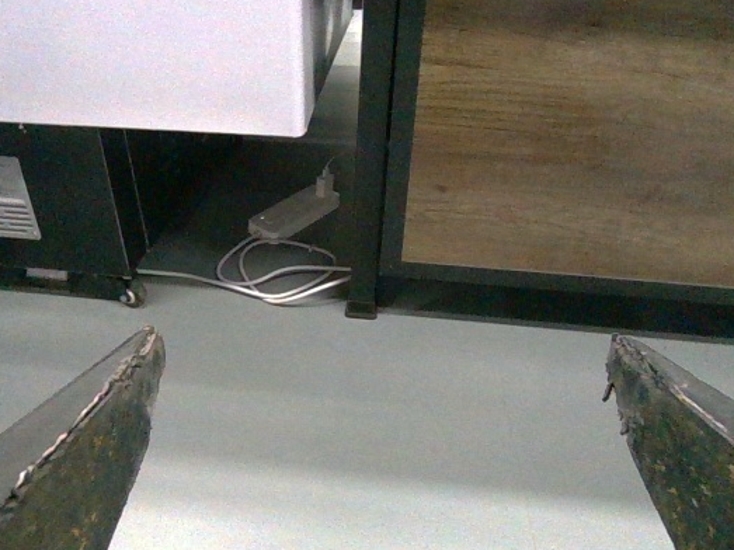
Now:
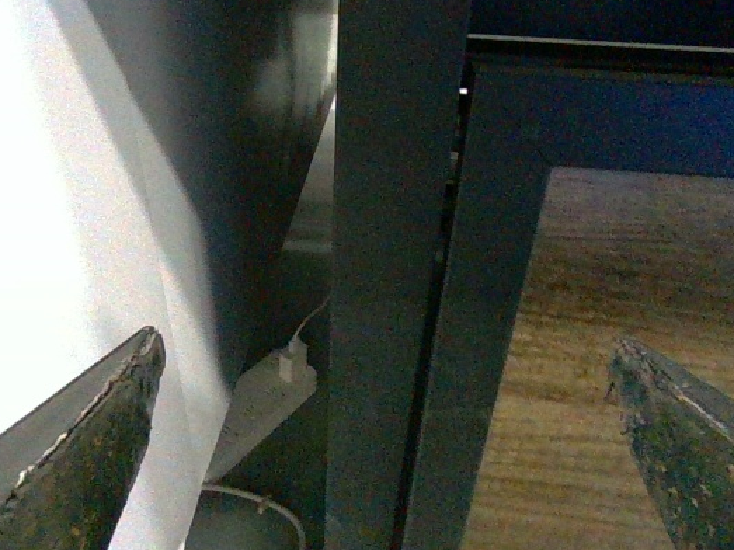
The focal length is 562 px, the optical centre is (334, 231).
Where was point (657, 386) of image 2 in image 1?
on the gripper
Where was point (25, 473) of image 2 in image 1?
on the gripper
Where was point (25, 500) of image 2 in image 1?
on the gripper
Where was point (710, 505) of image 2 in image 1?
on the gripper
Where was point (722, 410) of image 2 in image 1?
on the gripper
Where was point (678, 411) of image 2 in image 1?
on the gripper
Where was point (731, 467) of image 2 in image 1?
on the gripper
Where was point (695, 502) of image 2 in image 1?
on the gripper
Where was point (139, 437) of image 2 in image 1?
on the gripper
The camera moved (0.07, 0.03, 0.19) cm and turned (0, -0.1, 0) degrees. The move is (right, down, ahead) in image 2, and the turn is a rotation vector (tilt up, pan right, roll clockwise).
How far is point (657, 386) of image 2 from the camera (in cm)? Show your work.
In image 1: it moves with the camera, so can't triangulate
Depth ≈ 8.5 cm
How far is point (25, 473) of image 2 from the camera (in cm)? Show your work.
In image 1: it moves with the camera, so can't triangulate
Depth ≈ 6.4 cm
